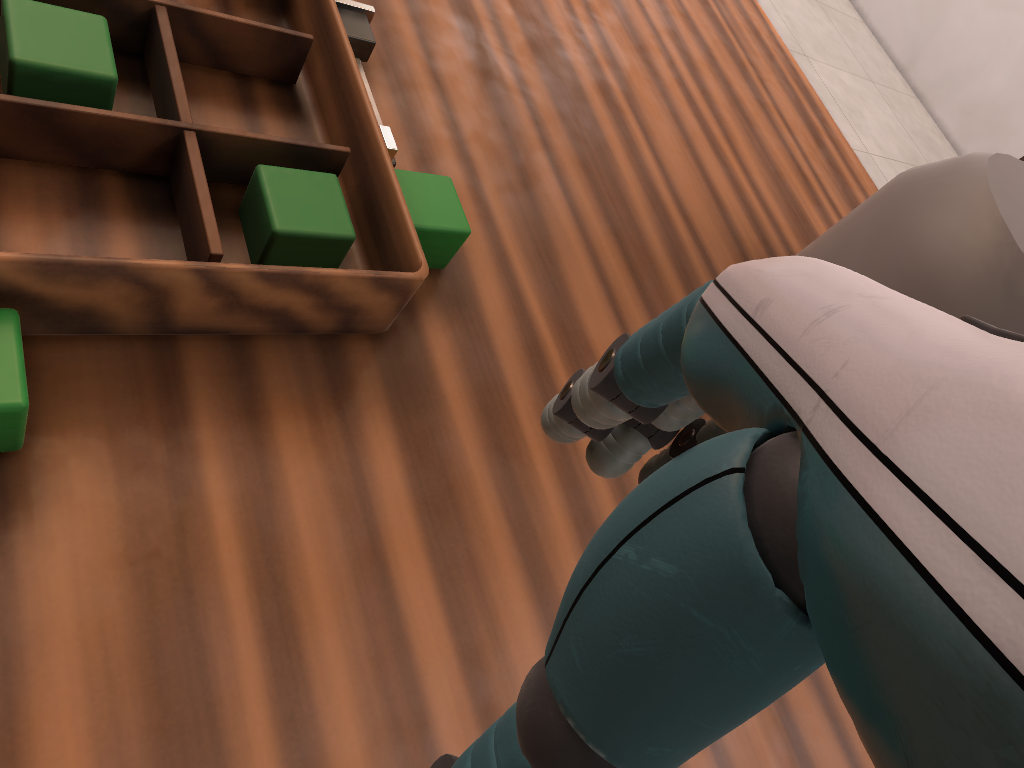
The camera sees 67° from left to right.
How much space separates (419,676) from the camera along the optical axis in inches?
13.45

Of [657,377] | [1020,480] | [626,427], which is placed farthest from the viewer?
[626,427]

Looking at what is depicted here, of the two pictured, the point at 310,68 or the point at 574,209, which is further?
the point at 574,209

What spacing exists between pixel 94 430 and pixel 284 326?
99 mm

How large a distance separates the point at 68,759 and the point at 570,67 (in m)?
0.632

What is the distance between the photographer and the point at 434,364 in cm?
43.7

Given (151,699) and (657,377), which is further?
(151,699)

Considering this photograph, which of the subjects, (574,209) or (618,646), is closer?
(618,646)

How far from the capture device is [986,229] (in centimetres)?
48.9

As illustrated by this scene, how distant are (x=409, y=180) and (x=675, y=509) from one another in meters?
0.387

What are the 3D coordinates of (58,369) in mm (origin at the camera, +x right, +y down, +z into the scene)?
(-191, -6, 326)

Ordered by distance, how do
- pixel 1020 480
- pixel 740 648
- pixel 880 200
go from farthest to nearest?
pixel 880 200
pixel 740 648
pixel 1020 480

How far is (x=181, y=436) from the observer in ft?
1.114

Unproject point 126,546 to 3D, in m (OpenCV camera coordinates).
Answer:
(-0.153, 0.064, 0.306)

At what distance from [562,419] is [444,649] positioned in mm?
193

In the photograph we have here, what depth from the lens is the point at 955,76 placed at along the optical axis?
413.4 centimetres

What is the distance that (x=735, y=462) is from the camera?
89mm

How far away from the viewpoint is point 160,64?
15.82 inches

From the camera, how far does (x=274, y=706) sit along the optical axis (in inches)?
12.01

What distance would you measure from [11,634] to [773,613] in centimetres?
28.5

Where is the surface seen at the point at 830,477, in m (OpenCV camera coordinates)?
(0.031, 0.009, 0.075)

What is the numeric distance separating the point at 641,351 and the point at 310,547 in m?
0.232

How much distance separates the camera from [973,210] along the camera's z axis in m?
0.499
